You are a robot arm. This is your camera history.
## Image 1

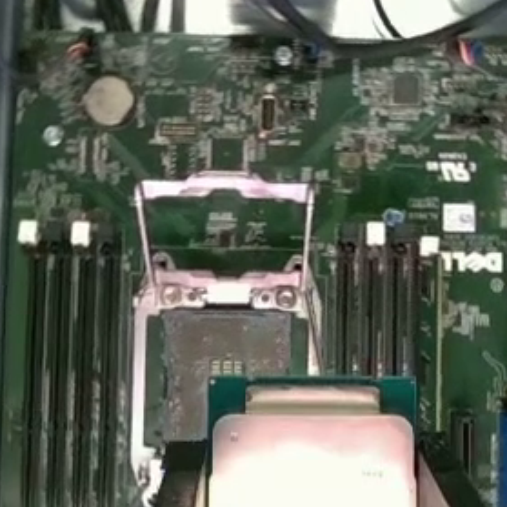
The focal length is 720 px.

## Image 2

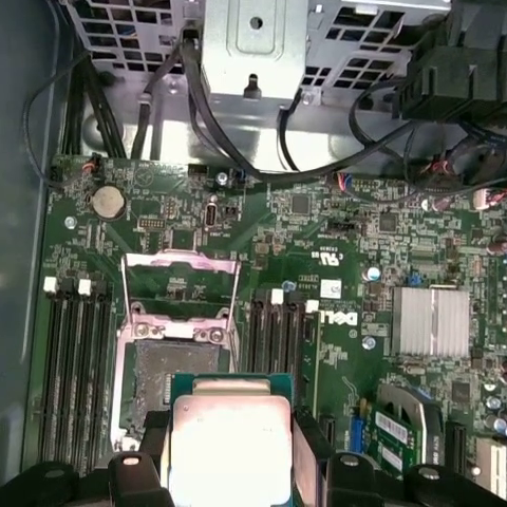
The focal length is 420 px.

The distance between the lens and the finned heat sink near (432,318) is 257 mm.
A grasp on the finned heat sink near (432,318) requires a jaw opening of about 46 mm.
